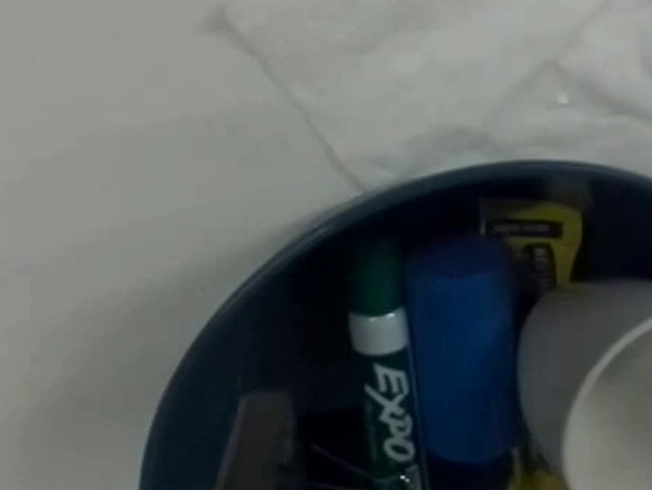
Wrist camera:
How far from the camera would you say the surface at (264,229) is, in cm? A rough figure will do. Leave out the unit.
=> 29
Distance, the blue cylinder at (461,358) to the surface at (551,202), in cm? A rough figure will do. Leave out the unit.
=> 5
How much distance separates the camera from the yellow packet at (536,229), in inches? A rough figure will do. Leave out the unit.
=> 12
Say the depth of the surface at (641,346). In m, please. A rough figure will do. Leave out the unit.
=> 0.28
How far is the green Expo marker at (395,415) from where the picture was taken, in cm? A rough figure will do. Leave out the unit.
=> 30
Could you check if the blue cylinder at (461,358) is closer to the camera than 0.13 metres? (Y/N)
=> N
